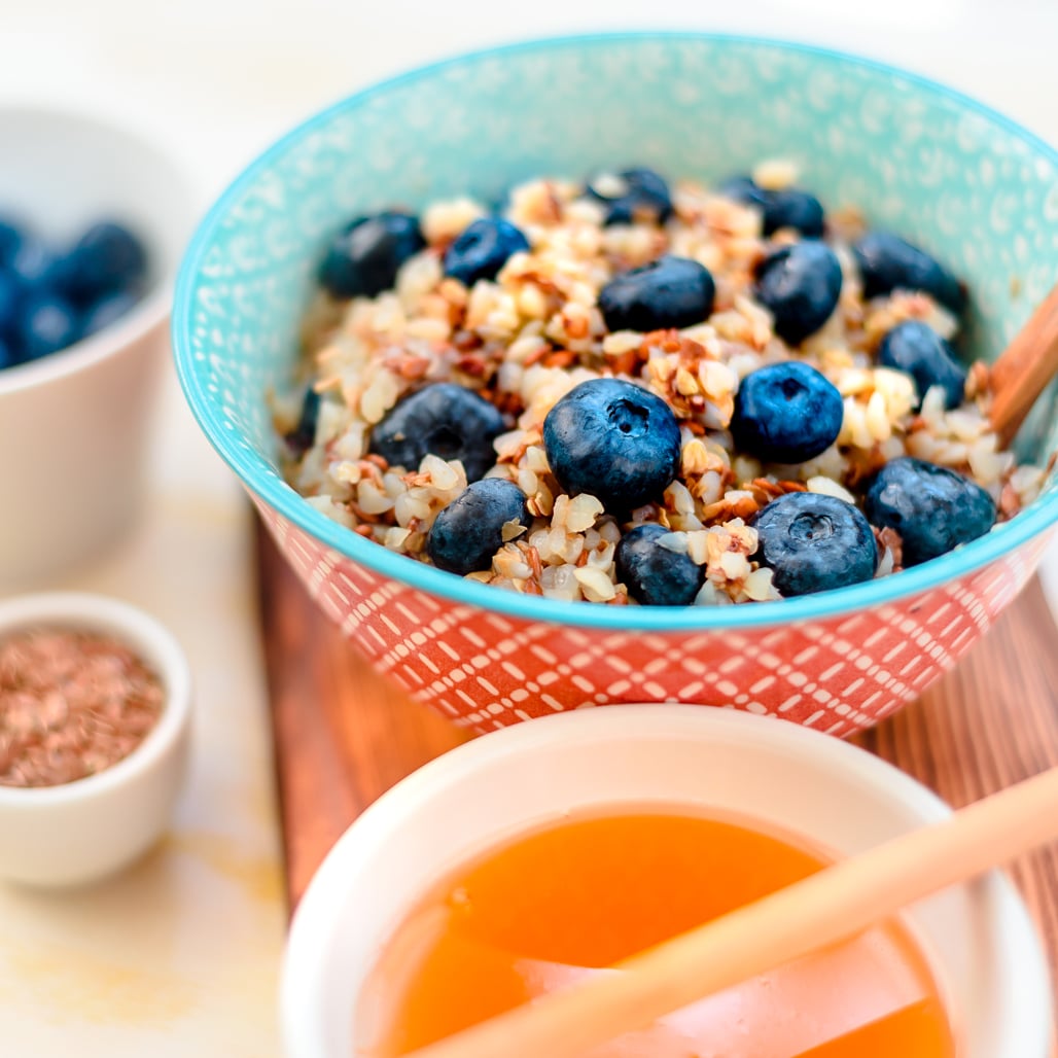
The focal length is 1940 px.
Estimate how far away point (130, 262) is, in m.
0.319
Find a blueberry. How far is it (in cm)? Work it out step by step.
Pixel: (612, 444)
Edge pixels: (549, 412), (675, 473)
Apparent span = sqrt((675 - 549)^2 + (473 - 412)^2) = 140 px
Actual span ≈ 1.7 cm
Distance from the camera = focal length * actual span / apparent span = 1940 * 1.7 / 140 = 23.6 cm
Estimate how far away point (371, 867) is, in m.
0.216
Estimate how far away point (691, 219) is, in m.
0.286
